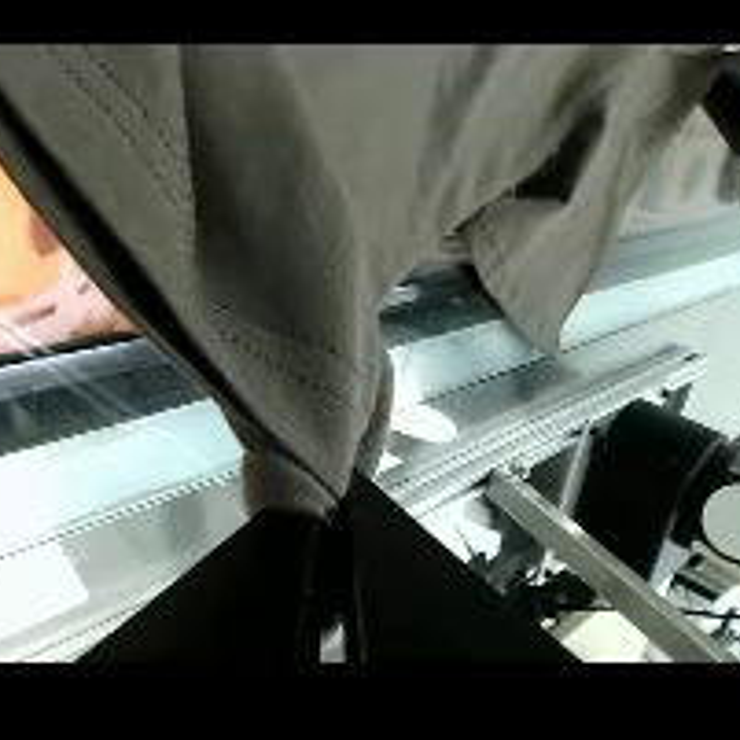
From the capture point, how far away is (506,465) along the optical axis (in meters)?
0.56

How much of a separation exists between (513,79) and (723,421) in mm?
691

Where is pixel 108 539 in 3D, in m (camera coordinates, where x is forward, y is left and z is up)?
(0.342, 0.102, -0.066)

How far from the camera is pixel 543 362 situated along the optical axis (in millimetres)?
584

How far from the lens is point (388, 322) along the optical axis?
0.45 metres

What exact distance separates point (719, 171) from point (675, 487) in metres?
0.25

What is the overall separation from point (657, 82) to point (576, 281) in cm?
12.5

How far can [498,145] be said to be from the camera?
1.415ft

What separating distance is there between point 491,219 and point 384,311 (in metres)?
0.09

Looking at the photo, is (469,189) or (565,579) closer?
(469,189)

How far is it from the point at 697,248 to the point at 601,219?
0.688 ft

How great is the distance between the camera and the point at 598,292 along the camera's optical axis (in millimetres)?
612

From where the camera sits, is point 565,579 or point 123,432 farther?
point 565,579

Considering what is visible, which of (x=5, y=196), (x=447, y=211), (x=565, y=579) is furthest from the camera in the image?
(x=565, y=579)

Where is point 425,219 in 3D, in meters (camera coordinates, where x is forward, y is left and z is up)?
(0.404, -0.025, 0.069)

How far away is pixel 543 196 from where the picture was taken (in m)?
0.49

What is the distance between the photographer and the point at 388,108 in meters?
0.35

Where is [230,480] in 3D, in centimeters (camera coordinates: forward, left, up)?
(38.6, 6.1, -4.9)

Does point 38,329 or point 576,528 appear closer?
point 38,329

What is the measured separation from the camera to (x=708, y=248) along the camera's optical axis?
747mm

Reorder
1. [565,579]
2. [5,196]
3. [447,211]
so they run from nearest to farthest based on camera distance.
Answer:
[5,196]
[447,211]
[565,579]

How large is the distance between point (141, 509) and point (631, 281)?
0.43 metres

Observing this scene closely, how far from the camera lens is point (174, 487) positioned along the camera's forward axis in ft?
1.18
